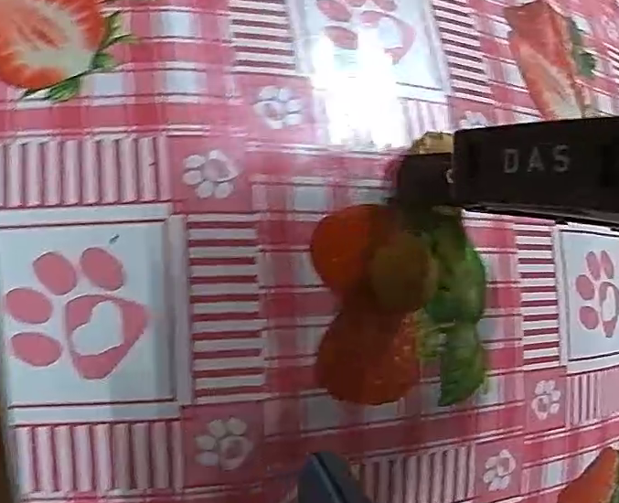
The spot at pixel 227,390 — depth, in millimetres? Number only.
191
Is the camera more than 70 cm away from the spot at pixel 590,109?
no
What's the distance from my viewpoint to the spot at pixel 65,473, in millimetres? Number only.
166
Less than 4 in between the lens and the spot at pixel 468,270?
no
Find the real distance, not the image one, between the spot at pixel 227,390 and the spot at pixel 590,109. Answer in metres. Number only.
0.262
